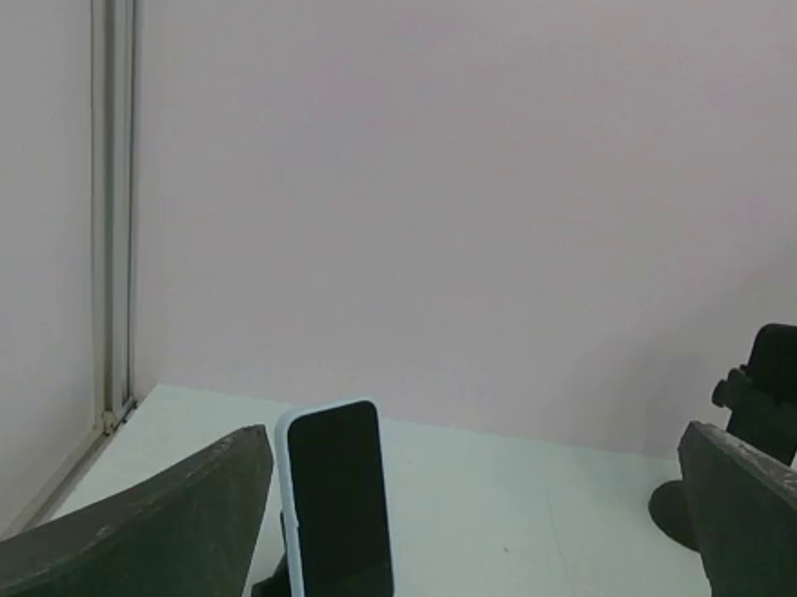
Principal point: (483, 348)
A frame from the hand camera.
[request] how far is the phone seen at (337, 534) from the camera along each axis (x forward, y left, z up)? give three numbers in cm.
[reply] [45.2, 9.3, -11.8]
